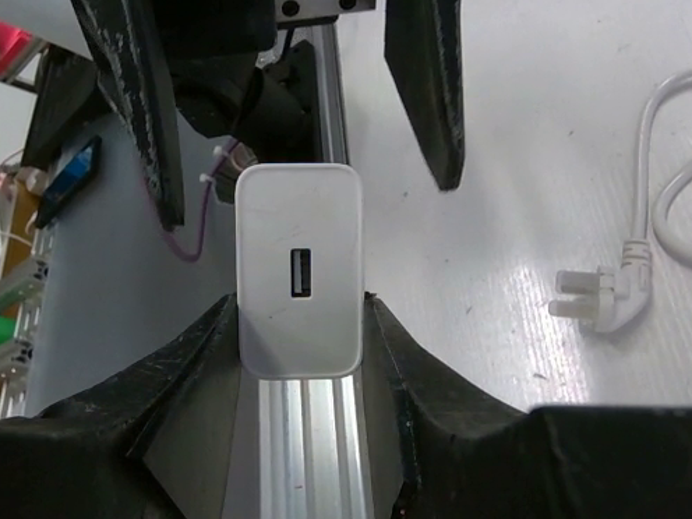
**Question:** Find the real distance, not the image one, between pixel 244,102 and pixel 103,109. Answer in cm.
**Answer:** 48.1 centimetres

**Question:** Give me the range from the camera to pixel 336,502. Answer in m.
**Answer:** 0.355 metres

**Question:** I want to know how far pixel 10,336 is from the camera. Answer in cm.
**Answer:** 73.6 centimetres

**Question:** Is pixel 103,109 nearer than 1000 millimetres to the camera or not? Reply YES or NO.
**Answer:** YES

